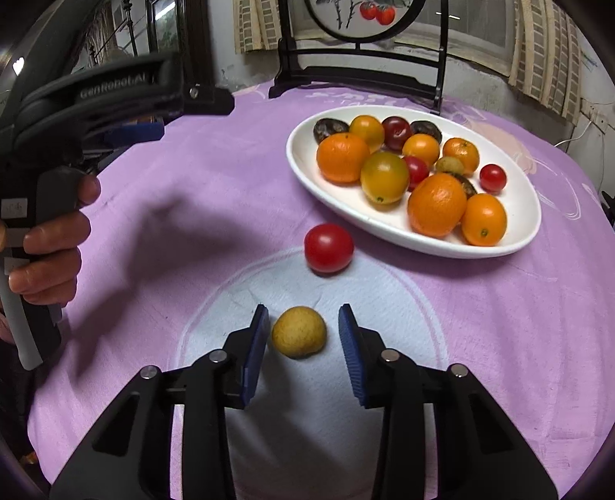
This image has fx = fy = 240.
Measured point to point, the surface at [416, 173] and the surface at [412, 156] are 1.9 centimeters apart.
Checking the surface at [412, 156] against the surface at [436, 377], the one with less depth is the surface at [436, 377].
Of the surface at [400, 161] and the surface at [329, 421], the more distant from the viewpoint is the surface at [400, 161].
